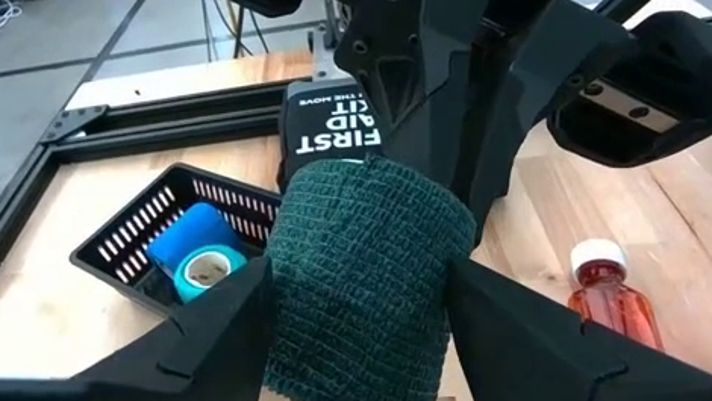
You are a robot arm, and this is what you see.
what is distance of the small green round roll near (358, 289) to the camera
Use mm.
The small green round roll near (358, 289) sits about 99 millimeters away.
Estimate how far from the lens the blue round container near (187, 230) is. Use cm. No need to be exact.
I'd say 34 centimeters.
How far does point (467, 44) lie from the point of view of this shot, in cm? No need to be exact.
Point (467, 44) sits about 13 centimeters away.
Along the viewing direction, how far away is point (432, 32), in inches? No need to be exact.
Point (432, 32) sits about 5 inches away.
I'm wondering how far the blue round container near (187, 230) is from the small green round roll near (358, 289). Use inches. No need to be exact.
approx 10 inches
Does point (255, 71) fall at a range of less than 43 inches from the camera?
Yes.
